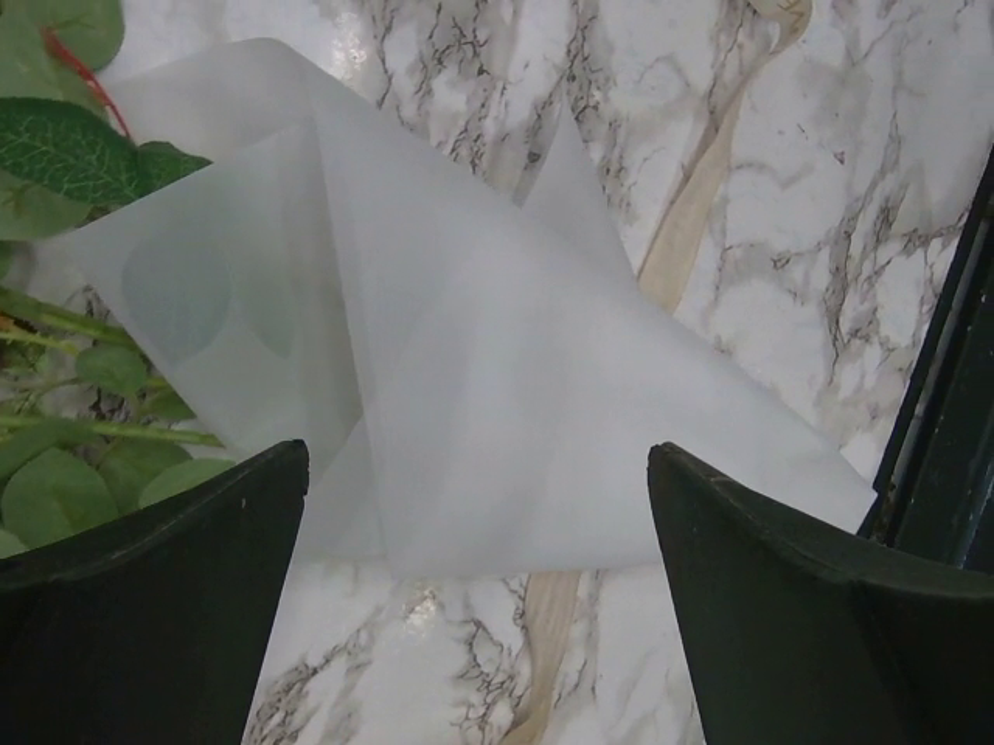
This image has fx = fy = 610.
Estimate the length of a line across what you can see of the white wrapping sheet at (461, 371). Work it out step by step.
True span: about 26.3 cm
Endpoints: (203, 54), (618, 565)
Apparent span = sqrt((618 - 203)^2 + (565 - 54)^2) = 658 px
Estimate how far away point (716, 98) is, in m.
0.30
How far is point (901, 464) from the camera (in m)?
0.38
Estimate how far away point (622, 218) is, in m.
0.30
